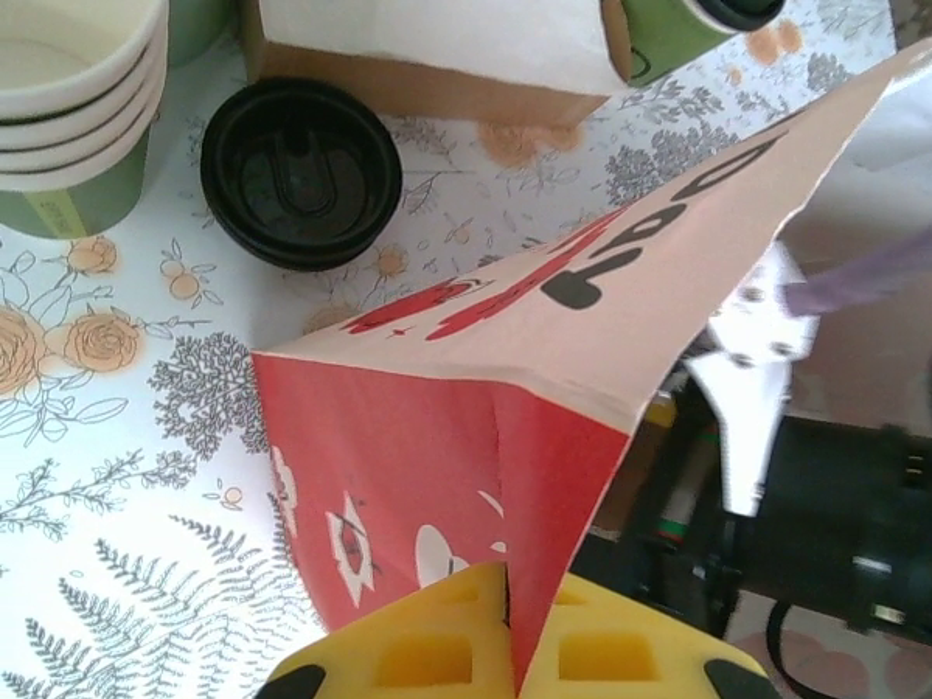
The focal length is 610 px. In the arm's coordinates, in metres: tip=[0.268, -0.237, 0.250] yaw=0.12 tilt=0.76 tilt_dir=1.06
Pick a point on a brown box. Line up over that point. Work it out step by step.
Brown box: pixel (401, 89)
Spot straight below the gripper: (279, 506)
Error right in the picture ~ 0.049 m
Error up in the picture ~ 0.216 m
Picture right, in the arm's axes = (cos(yaw), sin(yaw)) = (cos(0.12), sin(0.12)) = (0.993, 0.120)
Picture up, in the arm's axes = (-sin(yaw), cos(yaw)) = (-0.120, 0.993)
Move = error right * picture right + error up * picture up = 0.049 * (0.993, 0.120) + 0.216 * (-0.120, 0.993) = (0.023, 0.220) m
New position = tip + move = (0.268, -0.237) + (0.023, 0.220) = (0.291, -0.017) m
Length of the move = sqrt(0.023**2 + 0.220**2) = 0.221 m
Lined up to begin with (within 0.02 m)? 0.221 >= 0.02, so no
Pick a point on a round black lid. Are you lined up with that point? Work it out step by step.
Round black lid: pixel (299, 162)
Spot straight below the gripper: (279, 506)
Error right in the picture ~ 0.000 m
Error up in the picture ~ 0.168 m
Picture right, in the arm's axes = (cos(yaw), sin(yaw)) = (cos(0.12), sin(0.12)) = (0.993, 0.120)
Picture up, in the arm's axes = (-sin(yaw), cos(yaw)) = (-0.120, 0.993)
Move = error right * picture right + error up * picture up = 0.000 * (0.993, 0.120) + 0.168 * (-0.120, 0.993) = (-0.020, 0.167) m
New position = tip + move = (0.268, -0.237) + (-0.020, 0.167) = (0.248, -0.070) m
Length of the move = sqrt((-0.020)**2 + 0.167**2) = 0.168 m
Lined up (within 0.02 m)? 0.168 >= 0.02, so no
